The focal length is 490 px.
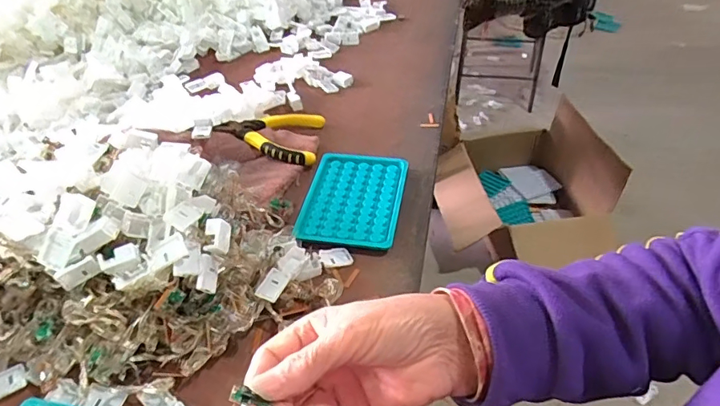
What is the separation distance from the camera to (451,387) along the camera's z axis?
0.271 m

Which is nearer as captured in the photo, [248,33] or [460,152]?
[248,33]

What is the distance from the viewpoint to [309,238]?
454 millimetres

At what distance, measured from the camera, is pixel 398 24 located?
2.693ft

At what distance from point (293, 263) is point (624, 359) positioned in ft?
0.847

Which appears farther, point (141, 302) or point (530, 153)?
point (530, 153)

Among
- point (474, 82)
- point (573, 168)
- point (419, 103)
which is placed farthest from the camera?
point (474, 82)

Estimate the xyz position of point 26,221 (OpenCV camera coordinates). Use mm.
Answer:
(-246, 13, 358)

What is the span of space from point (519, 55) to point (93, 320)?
2.219 meters

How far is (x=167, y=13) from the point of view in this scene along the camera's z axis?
0.821 m

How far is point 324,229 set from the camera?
1.527ft

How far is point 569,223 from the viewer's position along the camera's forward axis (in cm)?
123.0

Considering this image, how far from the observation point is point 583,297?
29.8 cm

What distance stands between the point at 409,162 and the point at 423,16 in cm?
42.7

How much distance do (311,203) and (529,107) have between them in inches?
65.21

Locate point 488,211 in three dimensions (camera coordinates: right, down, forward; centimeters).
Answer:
(34.2, 2.2, 128.8)

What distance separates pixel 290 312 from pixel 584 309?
0.718ft

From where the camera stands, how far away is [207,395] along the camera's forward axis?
1.154ft

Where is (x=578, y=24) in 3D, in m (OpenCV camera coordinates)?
(0.797, -0.651, 1.770)

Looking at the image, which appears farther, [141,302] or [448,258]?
[448,258]

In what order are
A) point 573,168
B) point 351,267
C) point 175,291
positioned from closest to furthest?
point 175,291 < point 351,267 < point 573,168

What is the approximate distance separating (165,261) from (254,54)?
51.8cm

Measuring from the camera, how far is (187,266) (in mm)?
353
